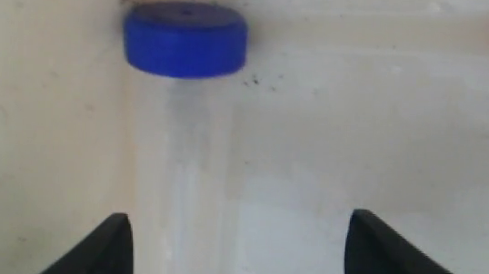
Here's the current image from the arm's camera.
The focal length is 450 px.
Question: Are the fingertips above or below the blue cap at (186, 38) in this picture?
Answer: Below.

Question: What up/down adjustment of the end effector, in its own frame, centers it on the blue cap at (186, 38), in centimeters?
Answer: Up 5.4 cm.

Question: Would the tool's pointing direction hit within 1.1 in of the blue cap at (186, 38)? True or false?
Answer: False

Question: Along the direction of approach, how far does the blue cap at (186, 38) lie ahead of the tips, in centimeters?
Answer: Roughly 1.0 cm.

